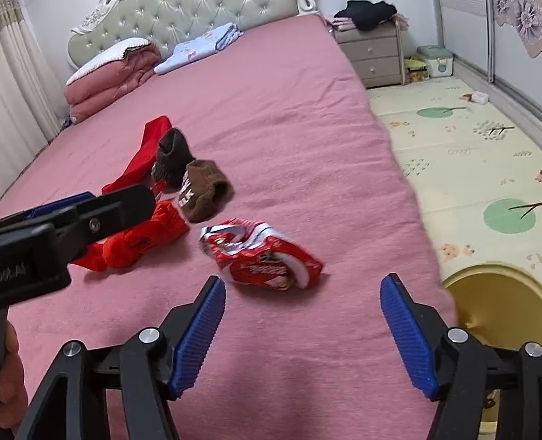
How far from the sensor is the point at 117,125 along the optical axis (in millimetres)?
837

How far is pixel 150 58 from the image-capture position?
61.62 inches

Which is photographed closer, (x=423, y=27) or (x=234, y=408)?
(x=234, y=408)

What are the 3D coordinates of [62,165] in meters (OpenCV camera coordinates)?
(-0.736, -0.174, 0.787)

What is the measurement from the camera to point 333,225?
238mm

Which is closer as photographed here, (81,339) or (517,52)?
(81,339)

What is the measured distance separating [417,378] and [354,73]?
62.4 centimetres

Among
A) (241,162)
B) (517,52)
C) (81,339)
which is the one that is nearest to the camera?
(81,339)

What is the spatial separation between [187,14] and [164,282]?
196.2cm

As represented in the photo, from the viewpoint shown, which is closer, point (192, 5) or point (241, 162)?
point (241, 162)

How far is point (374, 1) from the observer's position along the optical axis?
141.4 cm

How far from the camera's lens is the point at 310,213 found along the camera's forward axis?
0.256m

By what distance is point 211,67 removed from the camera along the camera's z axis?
0.964m

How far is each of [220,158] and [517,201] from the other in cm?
95.8

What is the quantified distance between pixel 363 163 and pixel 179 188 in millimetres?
235

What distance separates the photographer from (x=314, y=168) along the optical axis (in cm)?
30.4

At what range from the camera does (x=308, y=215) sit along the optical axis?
0.840 feet

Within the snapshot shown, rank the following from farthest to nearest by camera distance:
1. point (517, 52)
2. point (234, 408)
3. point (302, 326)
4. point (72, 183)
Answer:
point (517, 52) > point (72, 183) > point (302, 326) > point (234, 408)

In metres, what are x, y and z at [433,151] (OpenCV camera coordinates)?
(0.662, -0.281, 1.008)

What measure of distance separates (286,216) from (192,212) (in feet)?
0.325

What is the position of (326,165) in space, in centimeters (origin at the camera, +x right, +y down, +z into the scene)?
(6.0, -6.0, 30.3)

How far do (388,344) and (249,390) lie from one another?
89mm

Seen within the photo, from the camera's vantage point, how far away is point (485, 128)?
100.0 cm
